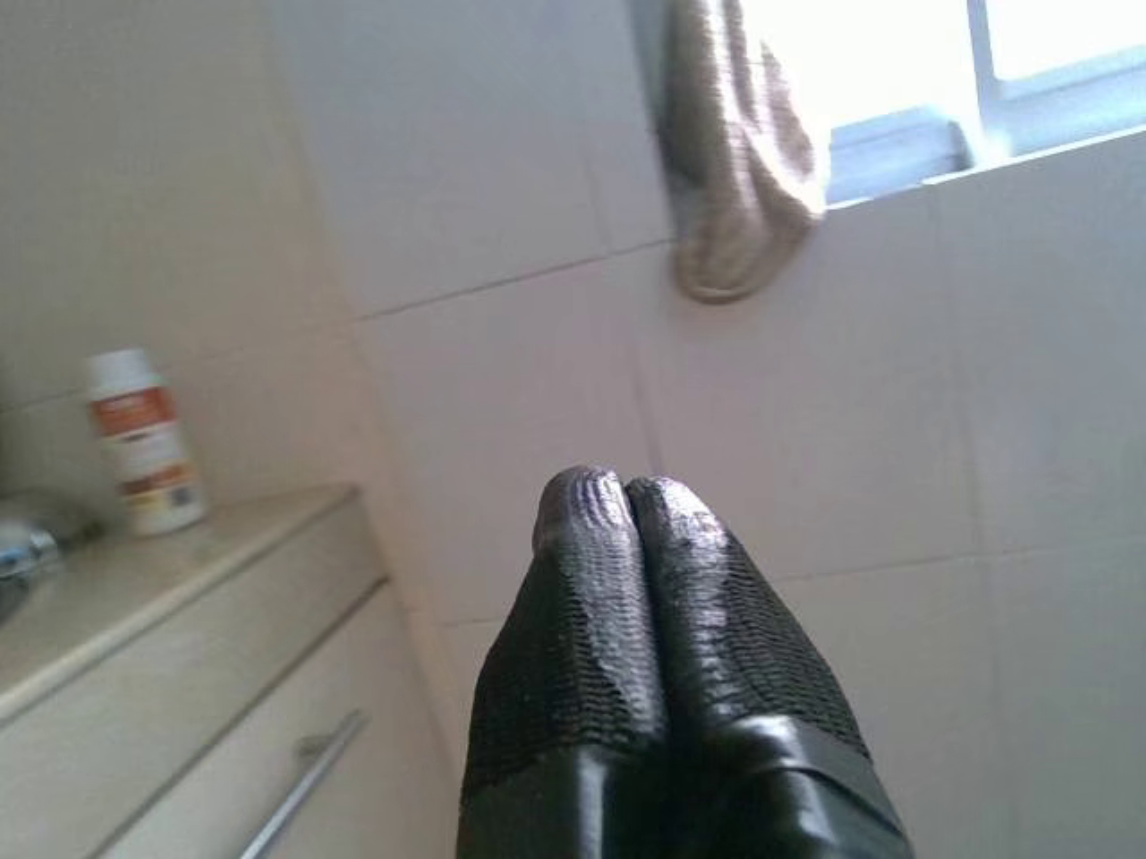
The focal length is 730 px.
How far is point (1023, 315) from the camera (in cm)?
44.3
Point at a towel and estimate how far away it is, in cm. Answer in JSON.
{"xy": [742, 142], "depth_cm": 42.2}
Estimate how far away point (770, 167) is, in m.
0.431
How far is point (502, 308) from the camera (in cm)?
51.0
